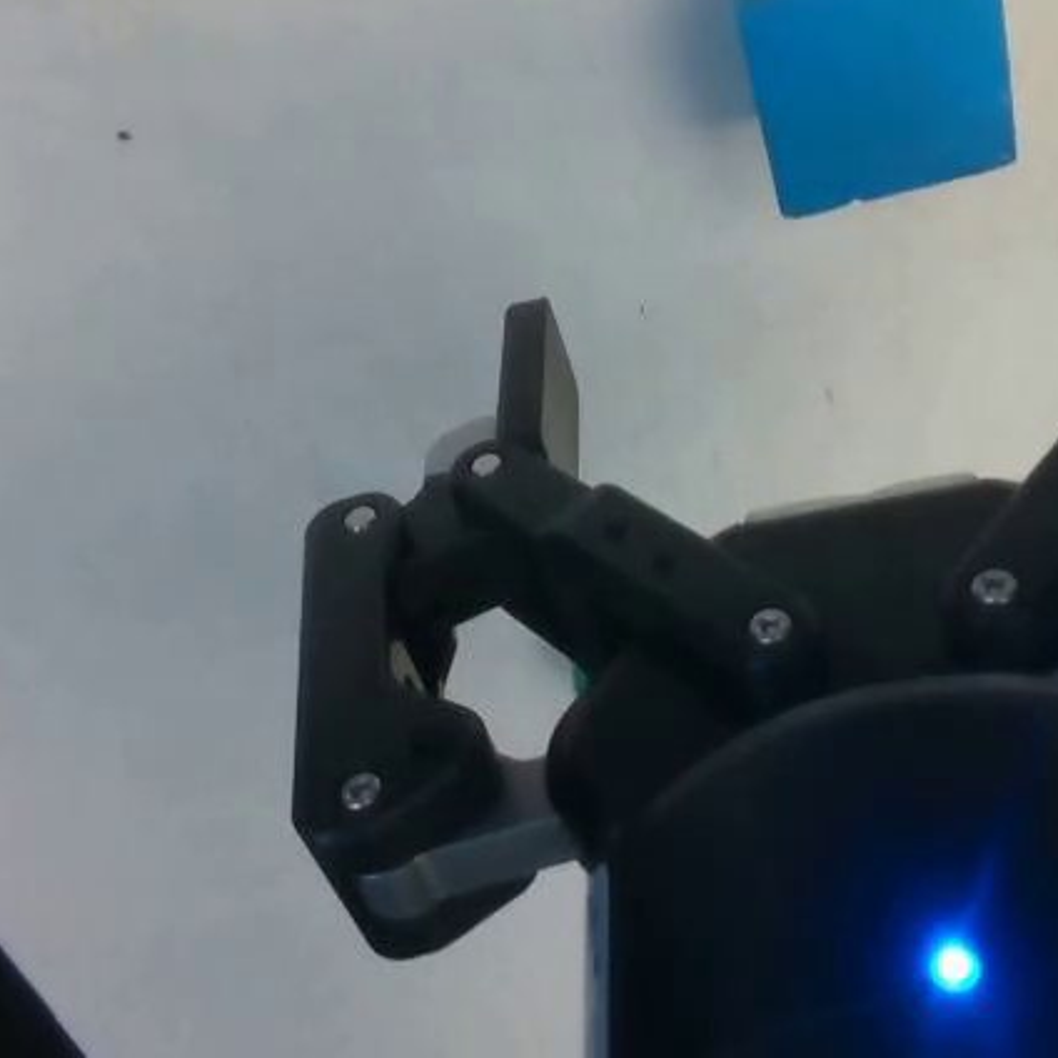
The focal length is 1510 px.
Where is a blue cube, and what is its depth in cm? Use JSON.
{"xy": [872, 31], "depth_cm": 29.3}
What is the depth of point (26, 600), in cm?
45.3
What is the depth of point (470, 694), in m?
0.482
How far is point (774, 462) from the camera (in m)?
0.424
